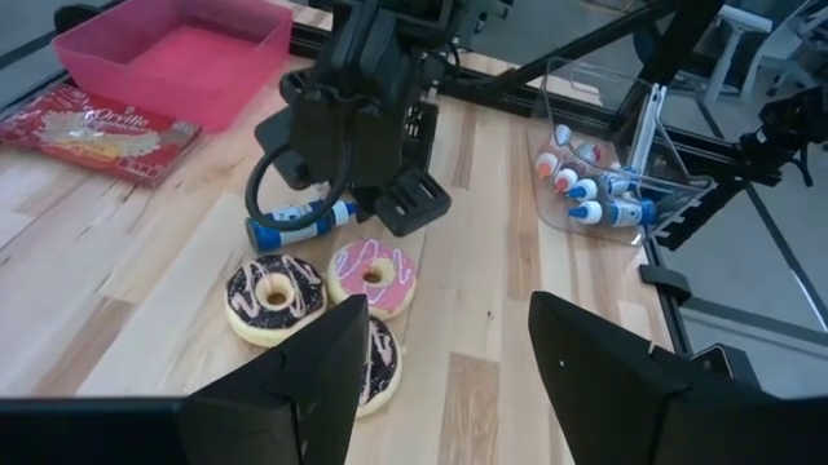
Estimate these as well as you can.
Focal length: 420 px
What's the distance from the claw tips to the chocolate-iced donut at (x=276, y=291)? 0.280 m
